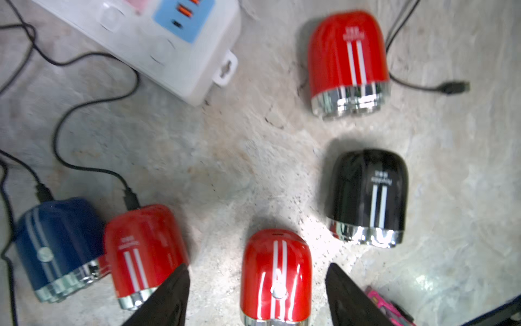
If I want a cropped picture showing the white power strip without the red shaver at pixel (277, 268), should I cut from the right or left side?
Options: right | left
right
Always grabbing the rightmost remaining item in view, which of the red shaver or the white power strip gets picked second?
Options: the white power strip | the red shaver
the white power strip
